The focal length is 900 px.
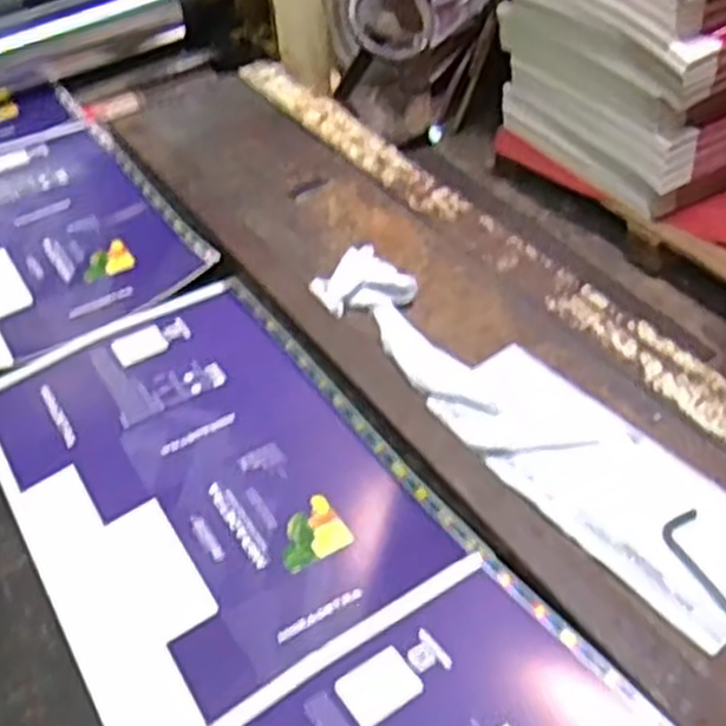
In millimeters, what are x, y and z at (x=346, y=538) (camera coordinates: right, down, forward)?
(-13, 137, 699)

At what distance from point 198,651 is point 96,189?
66.0cm

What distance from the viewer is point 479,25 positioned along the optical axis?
8.373ft

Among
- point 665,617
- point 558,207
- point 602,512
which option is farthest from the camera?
point 558,207

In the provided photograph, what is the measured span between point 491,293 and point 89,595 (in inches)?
18.79

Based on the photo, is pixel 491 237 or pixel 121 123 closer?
pixel 491 237

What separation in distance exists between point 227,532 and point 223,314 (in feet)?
0.88

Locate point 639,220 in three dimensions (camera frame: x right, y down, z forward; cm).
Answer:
(64.4, -33.3, 210.5)

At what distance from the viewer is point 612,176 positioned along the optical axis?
2119 millimetres

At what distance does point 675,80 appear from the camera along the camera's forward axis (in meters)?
1.80

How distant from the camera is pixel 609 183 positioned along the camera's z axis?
2153mm

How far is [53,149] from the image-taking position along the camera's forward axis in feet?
3.89

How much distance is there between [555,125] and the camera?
2243mm

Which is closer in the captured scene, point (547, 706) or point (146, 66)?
point (547, 706)

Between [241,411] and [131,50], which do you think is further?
[131,50]

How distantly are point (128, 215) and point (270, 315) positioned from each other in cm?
27.4

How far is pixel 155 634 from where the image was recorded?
65.1 cm

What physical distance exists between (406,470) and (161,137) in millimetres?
630

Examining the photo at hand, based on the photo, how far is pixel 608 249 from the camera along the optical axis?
222.5 cm

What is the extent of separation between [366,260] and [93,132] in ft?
1.68

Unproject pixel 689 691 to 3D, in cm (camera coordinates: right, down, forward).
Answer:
(19.9, 20.0, 55.4)

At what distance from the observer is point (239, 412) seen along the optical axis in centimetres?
80.0

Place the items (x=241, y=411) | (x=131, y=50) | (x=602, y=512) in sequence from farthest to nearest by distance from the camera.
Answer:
(x=131, y=50), (x=241, y=411), (x=602, y=512)
